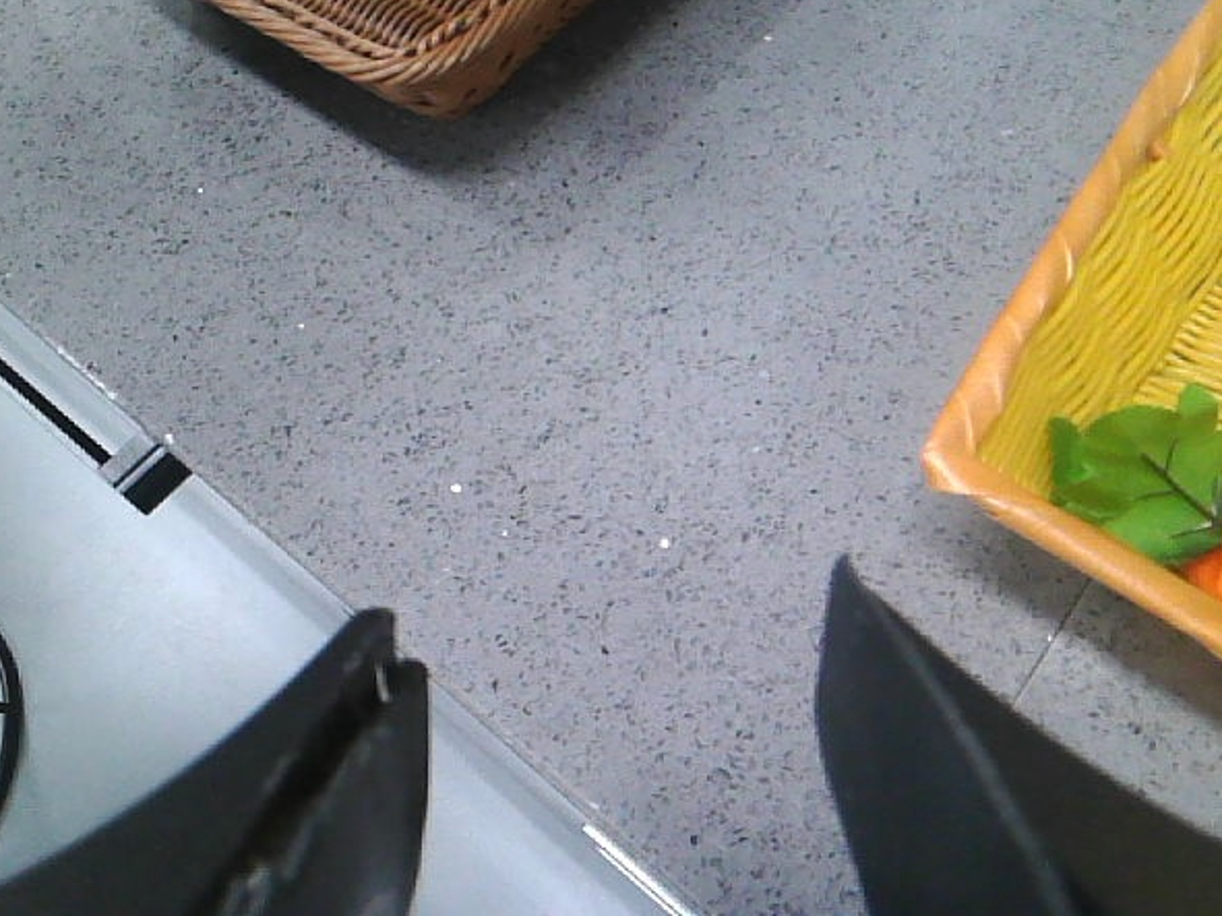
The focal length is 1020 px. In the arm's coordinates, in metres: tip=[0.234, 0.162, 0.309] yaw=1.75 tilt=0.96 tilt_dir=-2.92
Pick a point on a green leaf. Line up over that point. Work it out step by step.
Green leaf: at (1152, 472)
Where the gripper would land: below the image
Offset right in the image ~ 0.136 m
Offset up in the image ~ 0.098 m
Image right, in the arm's axes = (cos(yaw), sin(yaw)) = (cos(1.75), sin(1.75)) = (-0.178, 0.984)
Image up, in the arm's axes = (-sin(yaw), cos(yaw)) = (-0.984, -0.178)
Move = offset right * image right + offset up * image up = 0.136 * (-0.178, 0.984) + 0.098 * (-0.984, -0.178) = (-0.121, 0.116) m
Target = tip + move = (0.234, 0.162) + (-0.121, 0.116) = (0.113, 0.278) m
Length of the move = sqrt((-0.121)**2 + 0.116**2) = 0.168 m
Already lined up (within 0.02 m)? 0.168 >= 0.02, so no
